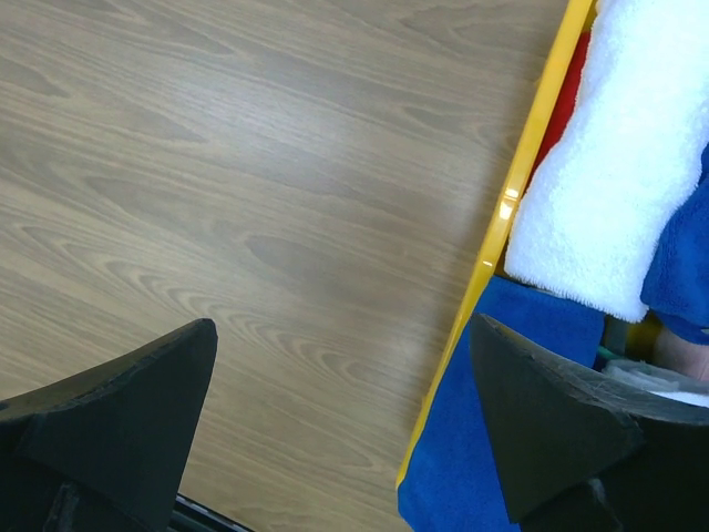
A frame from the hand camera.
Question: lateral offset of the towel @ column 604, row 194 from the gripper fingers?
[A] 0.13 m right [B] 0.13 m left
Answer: [A]

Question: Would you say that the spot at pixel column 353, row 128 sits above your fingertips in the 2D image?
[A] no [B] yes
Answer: [B]

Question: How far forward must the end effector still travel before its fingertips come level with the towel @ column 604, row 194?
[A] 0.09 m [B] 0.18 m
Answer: [A]

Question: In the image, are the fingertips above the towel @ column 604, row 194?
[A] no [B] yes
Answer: [A]

